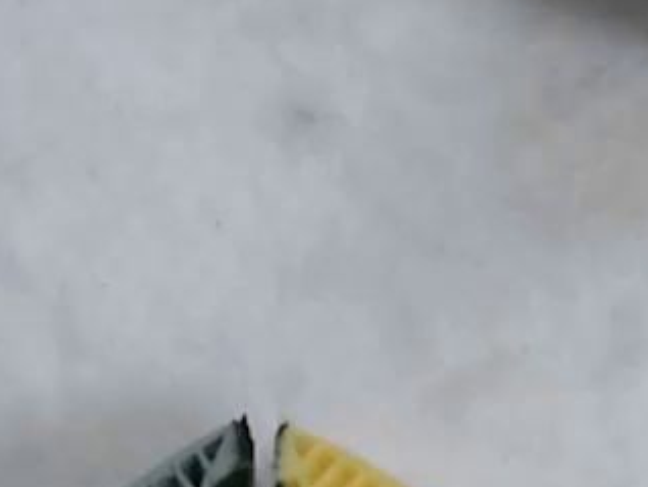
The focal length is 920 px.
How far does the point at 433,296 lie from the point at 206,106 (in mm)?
62

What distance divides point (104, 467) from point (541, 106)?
0.115 m

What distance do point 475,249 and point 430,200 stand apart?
0.013m

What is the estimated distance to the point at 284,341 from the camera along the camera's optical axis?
0.616ft

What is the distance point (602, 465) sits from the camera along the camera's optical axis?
18.2 centimetres

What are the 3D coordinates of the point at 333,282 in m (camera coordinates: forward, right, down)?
(0.189, 0.002, 0.008)

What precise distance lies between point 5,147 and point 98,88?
0.024 meters

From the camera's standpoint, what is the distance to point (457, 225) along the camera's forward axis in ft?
0.621

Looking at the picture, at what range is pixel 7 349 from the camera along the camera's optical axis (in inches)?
7.51

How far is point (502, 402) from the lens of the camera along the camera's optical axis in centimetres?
18.4

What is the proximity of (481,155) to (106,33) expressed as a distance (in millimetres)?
84

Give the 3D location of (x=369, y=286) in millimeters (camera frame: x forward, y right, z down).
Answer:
(188, 9, 9)

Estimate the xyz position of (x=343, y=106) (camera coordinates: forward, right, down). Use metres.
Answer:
(0.194, 0.004, -0.028)

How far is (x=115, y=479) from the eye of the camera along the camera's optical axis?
0.185m

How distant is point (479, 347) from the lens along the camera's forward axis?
186mm

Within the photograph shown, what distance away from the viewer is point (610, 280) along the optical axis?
187 mm

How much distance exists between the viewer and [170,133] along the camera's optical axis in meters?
0.195

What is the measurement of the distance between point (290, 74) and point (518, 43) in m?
0.047
